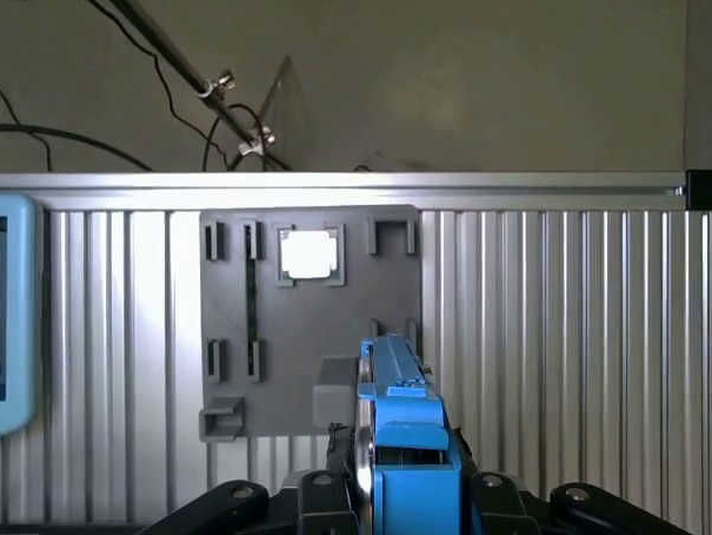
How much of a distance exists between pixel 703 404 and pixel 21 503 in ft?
2.190

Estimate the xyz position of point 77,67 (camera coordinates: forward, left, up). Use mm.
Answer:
(1295, 787, 563)

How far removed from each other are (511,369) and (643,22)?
1.353 meters

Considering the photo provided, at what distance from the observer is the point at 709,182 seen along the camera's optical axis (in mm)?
442

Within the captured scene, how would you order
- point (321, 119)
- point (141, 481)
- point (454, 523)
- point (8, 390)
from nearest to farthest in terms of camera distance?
point (454, 523)
point (8, 390)
point (141, 481)
point (321, 119)

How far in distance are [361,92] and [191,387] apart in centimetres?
105.4

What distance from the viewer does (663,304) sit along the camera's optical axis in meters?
0.447

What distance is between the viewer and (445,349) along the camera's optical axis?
0.446 m

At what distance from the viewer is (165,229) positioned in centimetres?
44.6

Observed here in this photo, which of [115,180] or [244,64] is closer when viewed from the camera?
[115,180]

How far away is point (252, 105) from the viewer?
1.284 meters

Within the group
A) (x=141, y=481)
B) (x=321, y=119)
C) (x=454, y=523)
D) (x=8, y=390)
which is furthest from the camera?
(x=321, y=119)

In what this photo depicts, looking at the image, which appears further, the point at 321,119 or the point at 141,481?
the point at 321,119

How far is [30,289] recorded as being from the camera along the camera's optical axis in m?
0.408

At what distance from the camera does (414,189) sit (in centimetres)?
45.1

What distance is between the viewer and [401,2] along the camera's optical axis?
130.3 centimetres

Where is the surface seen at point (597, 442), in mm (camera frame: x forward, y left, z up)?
(447, -235, -171)

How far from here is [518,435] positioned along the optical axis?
0.449 m

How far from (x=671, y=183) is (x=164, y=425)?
0.546 meters

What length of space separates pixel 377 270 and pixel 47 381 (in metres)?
0.337

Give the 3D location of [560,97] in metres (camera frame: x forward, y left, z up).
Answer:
(1.302, -0.581, 0.483)

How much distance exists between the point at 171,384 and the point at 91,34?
4.204 ft

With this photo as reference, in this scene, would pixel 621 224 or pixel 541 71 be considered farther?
pixel 541 71
